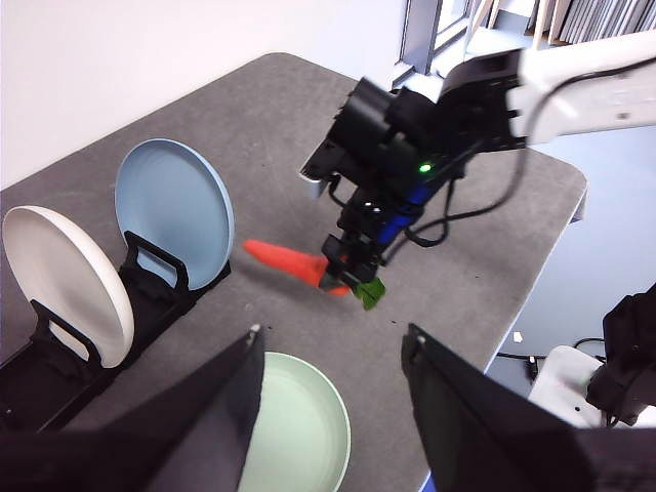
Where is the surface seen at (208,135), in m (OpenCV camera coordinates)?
(-0.246, -0.214, 0.902)

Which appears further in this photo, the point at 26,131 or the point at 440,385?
the point at 26,131

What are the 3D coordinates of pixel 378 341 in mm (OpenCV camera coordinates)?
(56, 125, 609)

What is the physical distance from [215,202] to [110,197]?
0.290 metres

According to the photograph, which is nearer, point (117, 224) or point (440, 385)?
point (440, 385)

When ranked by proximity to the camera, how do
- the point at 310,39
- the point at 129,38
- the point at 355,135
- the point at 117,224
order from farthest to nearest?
the point at 310,39 > the point at 129,38 > the point at 117,224 > the point at 355,135

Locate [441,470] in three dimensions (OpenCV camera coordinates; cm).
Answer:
(2.3, 5.0, 10.3)

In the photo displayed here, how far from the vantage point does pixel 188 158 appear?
0.589 m

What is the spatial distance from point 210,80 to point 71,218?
469 mm

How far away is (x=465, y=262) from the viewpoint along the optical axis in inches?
27.73

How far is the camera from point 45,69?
28.91 inches

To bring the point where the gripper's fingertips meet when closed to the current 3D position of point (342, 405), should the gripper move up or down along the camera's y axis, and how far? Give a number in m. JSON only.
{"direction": "down", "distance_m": 0.152}

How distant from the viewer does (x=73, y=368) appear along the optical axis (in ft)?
1.796

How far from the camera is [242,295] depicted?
2.132 feet

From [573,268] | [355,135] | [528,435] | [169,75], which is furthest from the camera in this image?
[573,268]

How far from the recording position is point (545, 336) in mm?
1600

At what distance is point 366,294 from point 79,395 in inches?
13.48

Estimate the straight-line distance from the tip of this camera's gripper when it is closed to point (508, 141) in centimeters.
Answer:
29.8

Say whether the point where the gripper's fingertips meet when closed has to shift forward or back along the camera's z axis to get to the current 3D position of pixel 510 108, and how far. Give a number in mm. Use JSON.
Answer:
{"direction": "forward", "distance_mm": 217}

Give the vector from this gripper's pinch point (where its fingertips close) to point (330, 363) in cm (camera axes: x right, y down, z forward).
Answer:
(-0.6, 12.0, 45.2)

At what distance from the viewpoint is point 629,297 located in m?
0.528

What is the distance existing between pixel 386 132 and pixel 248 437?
12.50 inches

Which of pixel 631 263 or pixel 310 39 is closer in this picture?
pixel 310 39

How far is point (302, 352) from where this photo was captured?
23.40 inches

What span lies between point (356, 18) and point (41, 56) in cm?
95.3

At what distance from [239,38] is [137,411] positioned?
110.1cm

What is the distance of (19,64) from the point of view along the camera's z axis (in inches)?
27.51
